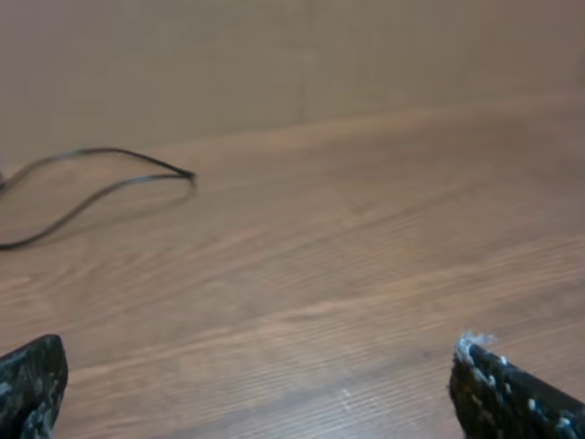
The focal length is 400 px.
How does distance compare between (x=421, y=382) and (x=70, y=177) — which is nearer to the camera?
(x=421, y=382)

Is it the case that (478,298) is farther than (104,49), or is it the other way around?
(104,49)

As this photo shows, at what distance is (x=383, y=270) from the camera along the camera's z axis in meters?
0.396

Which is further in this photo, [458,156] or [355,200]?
[458,156]

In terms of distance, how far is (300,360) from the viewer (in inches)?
12.20

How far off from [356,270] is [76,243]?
0.294 metres

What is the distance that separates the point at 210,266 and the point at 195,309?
0.179ft

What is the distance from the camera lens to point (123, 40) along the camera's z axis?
1.663 ft

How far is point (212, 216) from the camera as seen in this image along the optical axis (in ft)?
1.488

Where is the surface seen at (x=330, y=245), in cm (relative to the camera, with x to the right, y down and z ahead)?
(4.0, 2.8, 42.3)

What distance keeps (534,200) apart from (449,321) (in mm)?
254

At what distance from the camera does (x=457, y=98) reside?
784 millimetres

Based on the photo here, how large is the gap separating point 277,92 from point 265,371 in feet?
1.511

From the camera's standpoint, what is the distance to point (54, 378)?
86mm

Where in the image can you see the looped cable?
(117, 154)

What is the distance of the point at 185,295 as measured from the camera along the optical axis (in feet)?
1.168

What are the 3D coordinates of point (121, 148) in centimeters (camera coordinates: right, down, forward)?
(-26.0, -10.8, 58.3)

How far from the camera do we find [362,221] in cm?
45.9
